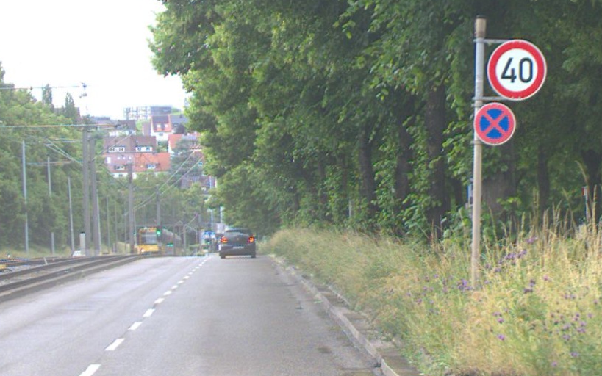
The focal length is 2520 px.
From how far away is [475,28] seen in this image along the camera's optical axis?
3111 cm

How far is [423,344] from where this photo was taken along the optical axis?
27.8 metres

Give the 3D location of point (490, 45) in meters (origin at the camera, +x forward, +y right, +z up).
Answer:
(30.45, 2.28, 1.72)

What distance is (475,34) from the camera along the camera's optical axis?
2991 cm

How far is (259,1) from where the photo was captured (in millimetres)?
42413

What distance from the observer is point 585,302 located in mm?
22016

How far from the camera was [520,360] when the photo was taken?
21629mm

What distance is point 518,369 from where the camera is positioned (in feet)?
71.1

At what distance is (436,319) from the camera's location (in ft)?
91.3

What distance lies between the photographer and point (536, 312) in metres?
21.8
